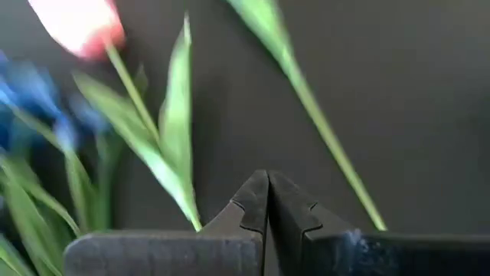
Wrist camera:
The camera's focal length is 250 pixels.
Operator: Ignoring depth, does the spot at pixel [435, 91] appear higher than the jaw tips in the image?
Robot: Yes.
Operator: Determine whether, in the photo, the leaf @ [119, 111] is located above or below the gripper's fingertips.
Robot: The leaf @ [119, 111] appears above the gripper's fingertips in the photo.
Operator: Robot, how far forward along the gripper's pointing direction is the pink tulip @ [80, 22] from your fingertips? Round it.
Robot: 4cm from the fingertips.
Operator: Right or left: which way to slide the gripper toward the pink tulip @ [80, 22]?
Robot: Left, judging by the image.
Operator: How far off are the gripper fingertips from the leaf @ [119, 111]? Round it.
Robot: Distance is 9cm.
